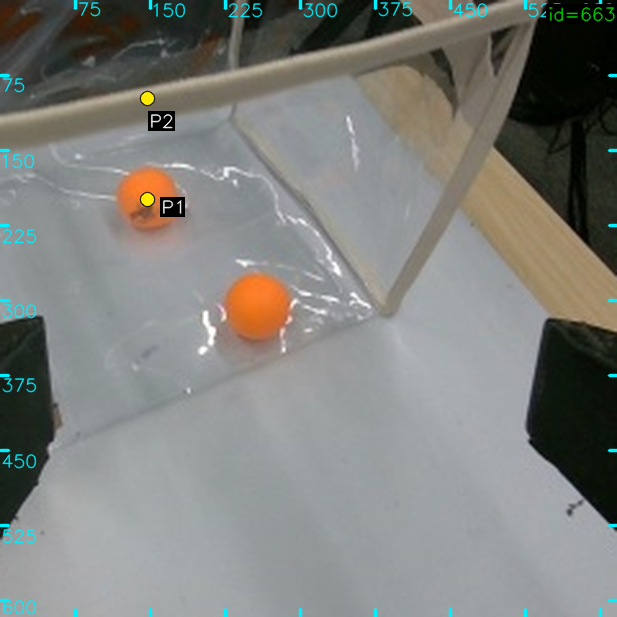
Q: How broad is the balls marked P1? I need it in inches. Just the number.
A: 1.7
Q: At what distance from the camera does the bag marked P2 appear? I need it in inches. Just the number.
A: 5.8
